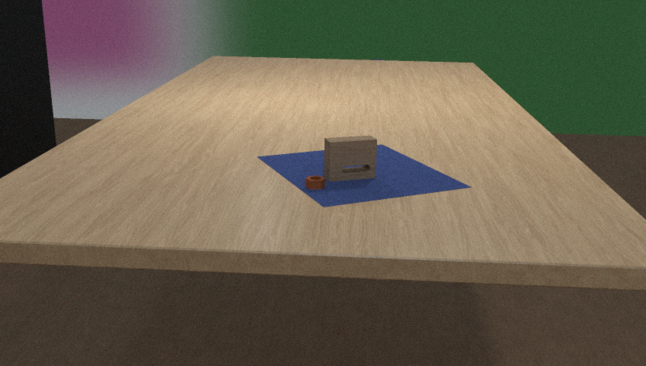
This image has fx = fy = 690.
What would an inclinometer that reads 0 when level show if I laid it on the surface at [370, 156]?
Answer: approx. 90 deg
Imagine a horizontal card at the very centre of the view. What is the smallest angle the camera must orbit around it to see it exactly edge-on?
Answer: approx. 17 deg
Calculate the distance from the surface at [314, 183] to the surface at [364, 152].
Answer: approx. 4.0 in
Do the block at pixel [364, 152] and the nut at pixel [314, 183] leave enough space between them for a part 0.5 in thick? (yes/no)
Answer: yes
